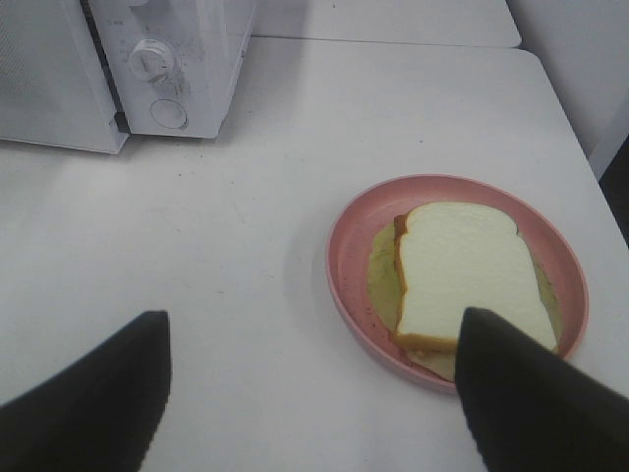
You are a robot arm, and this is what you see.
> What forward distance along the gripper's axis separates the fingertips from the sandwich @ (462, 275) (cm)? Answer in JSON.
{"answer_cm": 22.8}
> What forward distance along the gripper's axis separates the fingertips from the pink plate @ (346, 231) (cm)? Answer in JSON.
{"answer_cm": 30.6}
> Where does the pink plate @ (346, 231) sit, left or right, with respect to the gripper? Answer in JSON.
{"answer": "right"}
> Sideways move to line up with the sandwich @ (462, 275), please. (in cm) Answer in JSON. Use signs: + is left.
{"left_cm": -11.7}
